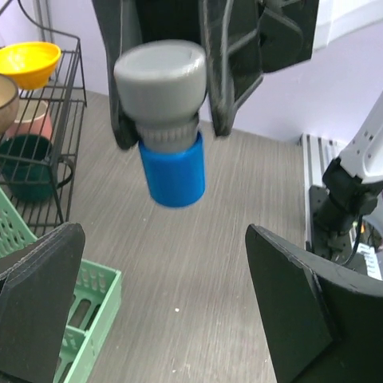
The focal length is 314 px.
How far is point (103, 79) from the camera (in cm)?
87.5
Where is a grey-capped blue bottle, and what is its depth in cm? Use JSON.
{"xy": [172, 172], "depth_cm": 12.7}
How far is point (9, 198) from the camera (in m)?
0.55
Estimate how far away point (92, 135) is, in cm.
71.3
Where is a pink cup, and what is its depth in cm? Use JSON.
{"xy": [36, 120], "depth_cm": 53.8}
